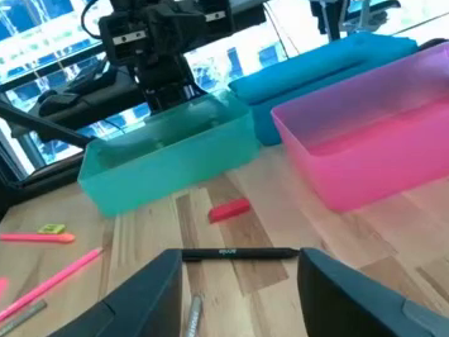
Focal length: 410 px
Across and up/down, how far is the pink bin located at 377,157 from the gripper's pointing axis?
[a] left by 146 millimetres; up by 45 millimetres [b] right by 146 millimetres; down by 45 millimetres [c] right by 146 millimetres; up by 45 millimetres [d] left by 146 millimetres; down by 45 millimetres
[b] right by 146 millimetres; down by 45 millimetres
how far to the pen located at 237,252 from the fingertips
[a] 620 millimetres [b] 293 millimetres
[b] 293 millimetres
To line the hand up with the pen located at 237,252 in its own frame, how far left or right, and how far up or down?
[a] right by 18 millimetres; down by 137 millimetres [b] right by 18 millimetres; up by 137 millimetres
[a] right by 18 millimetres; down by 137 millimetres
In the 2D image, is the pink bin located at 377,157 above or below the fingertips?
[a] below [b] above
[b] above
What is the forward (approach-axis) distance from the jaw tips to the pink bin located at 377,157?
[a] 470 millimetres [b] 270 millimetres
[b] 270 millimetres
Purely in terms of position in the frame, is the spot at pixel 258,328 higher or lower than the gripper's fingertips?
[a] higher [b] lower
[b] lower
